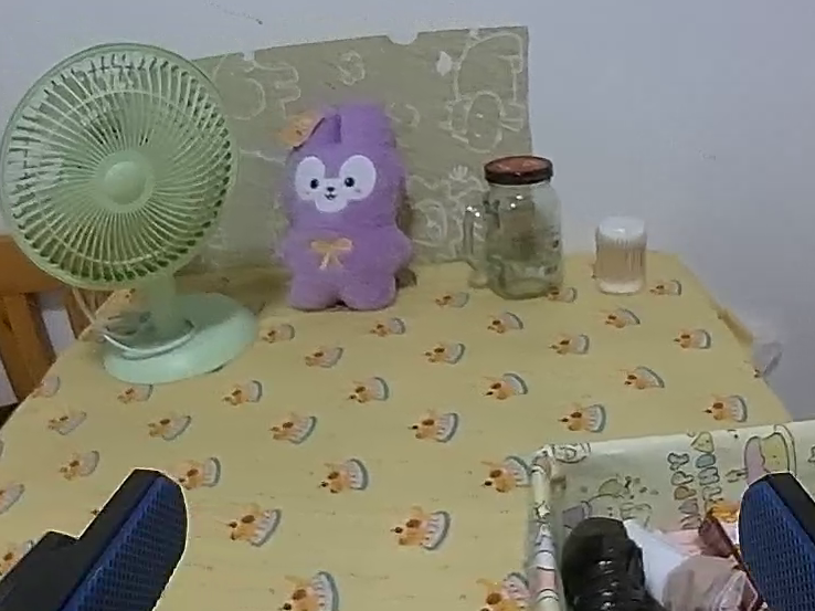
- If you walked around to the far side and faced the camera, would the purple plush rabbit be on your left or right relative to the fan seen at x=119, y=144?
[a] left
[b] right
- [a] left
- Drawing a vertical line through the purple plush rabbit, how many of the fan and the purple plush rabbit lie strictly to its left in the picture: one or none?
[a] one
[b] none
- [a] one
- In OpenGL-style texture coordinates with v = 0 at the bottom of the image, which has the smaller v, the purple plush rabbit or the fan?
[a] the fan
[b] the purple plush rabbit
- [b] the purple plush rabbit
